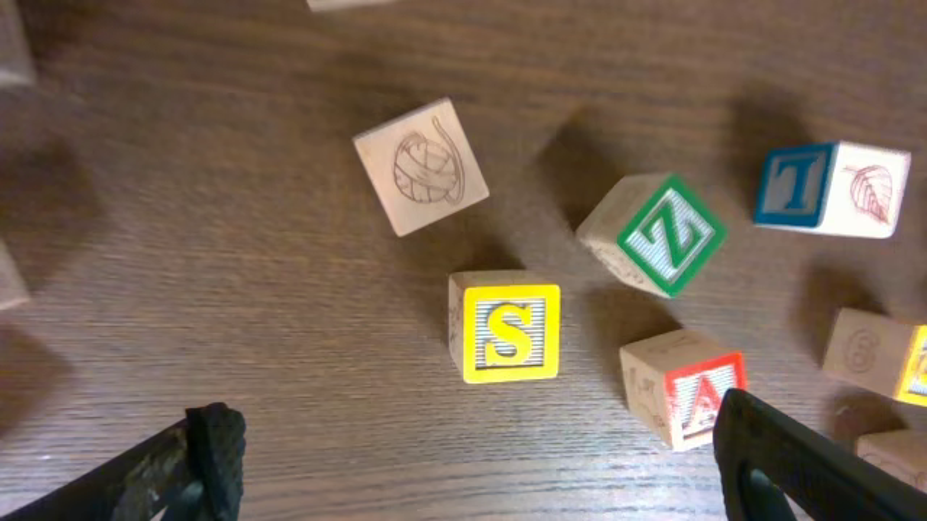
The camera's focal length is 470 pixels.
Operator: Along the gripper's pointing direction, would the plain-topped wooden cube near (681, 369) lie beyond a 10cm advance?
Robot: No
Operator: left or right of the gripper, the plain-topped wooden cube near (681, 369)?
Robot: right
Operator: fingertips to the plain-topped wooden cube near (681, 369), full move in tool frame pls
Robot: Right: 7.5cm; down: 3.2cm; forward: 5.7cm
